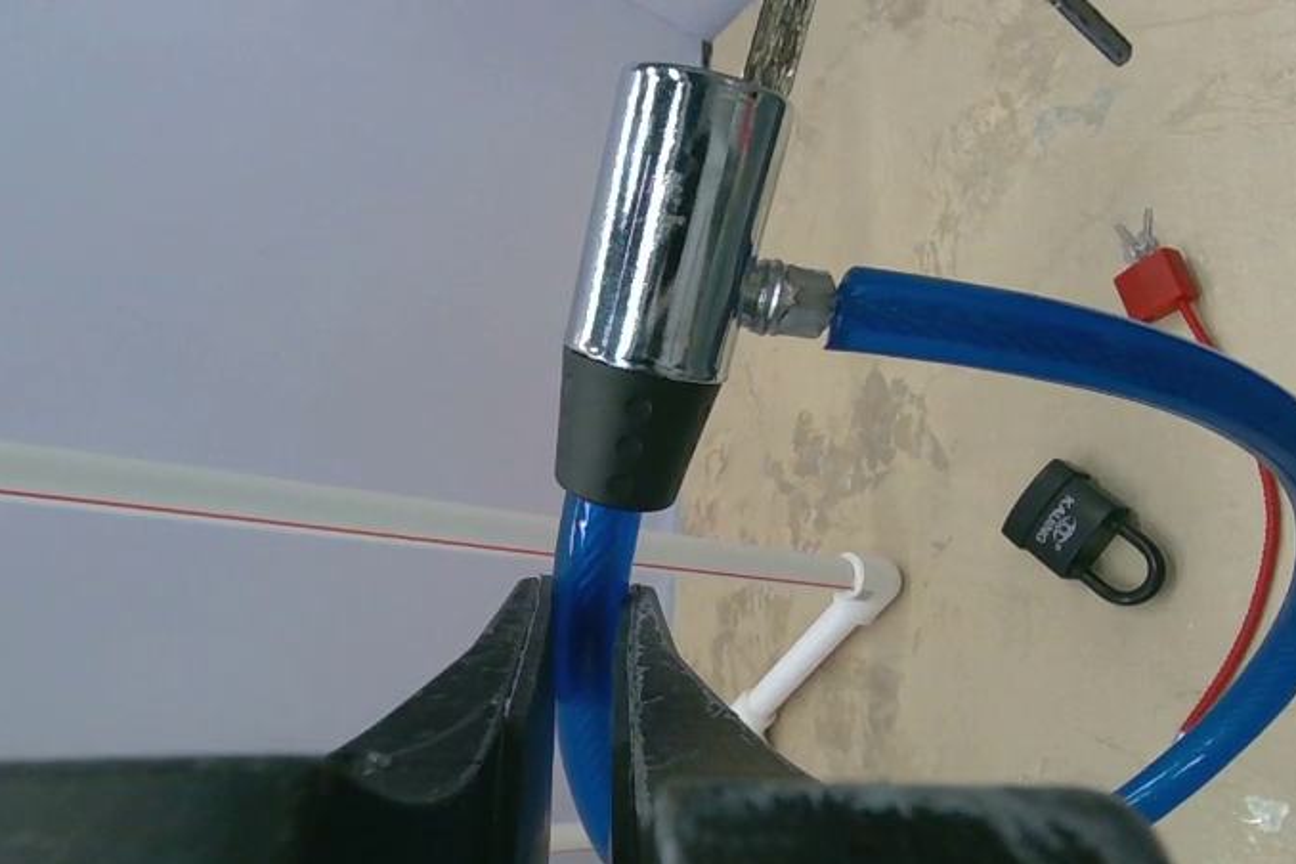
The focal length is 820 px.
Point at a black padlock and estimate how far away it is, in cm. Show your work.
Position in the image: (1069, 517)
Edges: (1066, 577), (1119, 502)
Size in pixels = √((1119 - 1066)² + (577 - 502)²) = 92 px
Physical size ≈ 5.1 cm
Distance from the camera = focal length × physical size / size in pixels = 820 × 5.1 / 92 = 45.5 cm
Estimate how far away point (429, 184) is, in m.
0.803
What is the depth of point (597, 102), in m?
0.919
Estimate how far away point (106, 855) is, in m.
0.031
